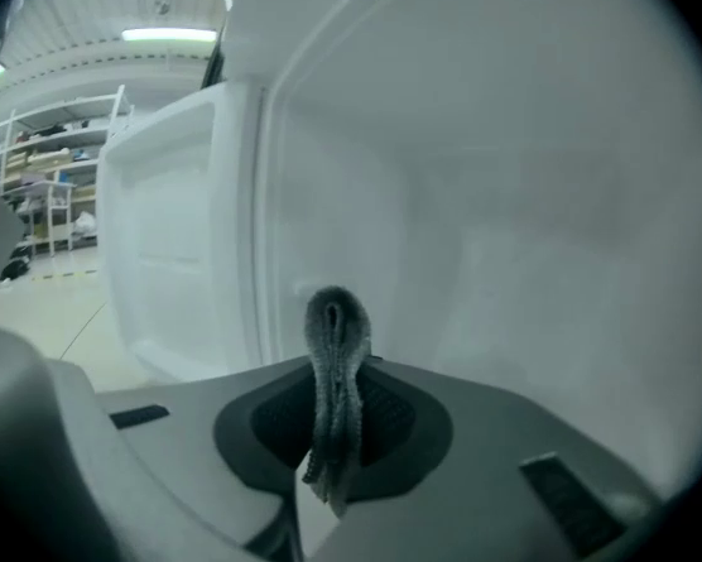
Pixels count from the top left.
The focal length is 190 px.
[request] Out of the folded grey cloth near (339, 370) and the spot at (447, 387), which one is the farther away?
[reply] the folded grey cloth near (339, 370)
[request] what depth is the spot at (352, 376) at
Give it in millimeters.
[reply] 89 millimeters
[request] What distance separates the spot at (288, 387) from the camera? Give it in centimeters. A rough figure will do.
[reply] 7 centimeters
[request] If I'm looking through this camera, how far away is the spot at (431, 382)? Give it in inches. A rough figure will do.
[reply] 3 inches
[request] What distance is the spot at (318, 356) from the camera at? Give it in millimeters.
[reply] 92 millimeters
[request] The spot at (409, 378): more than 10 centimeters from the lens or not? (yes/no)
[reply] no
